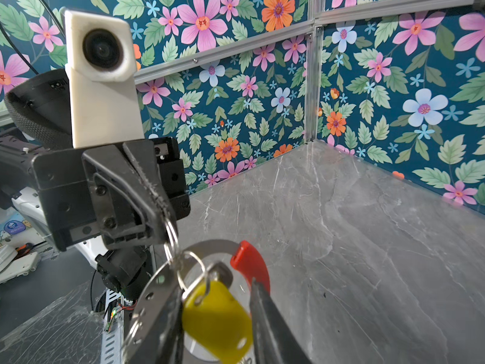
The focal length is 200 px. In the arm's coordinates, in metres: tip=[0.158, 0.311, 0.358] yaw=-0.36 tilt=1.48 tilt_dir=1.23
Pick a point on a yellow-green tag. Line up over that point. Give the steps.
Yellow-green tag: at (215, 318)
Spot straight below the gripper: below the image
Offset right in the image ≈ 0.002 m
Offset up in the image ≈ -0.013 m, ignoring height (the point only appears above the landing spot because of the viewpoint)
Image right, in the arm's axes = (cos(yaw), sin(yaw)) = (cos(-0.36), sin(-0.36)) = (0.936, -0.352)
Image up, in the arm's axes = (-sin(yaw), cos(yaw)) = (0.352, 0.936)
Move = offset right × image right + offset up × image up = 0.002 × (0.936, -0.352) + (-0.013) × (0.352, 0.936) = (-0.003, -0.013) m
New position = tip + move = (0.158, 0.311) + (-0.003, -0.013) = (0.155, 0.298) m
Distance to move = √((-0.003)² + (-0.013)²) = 0.013 m
Lined up already (within 0.02 m)? 0.013 < 0.02, so yes
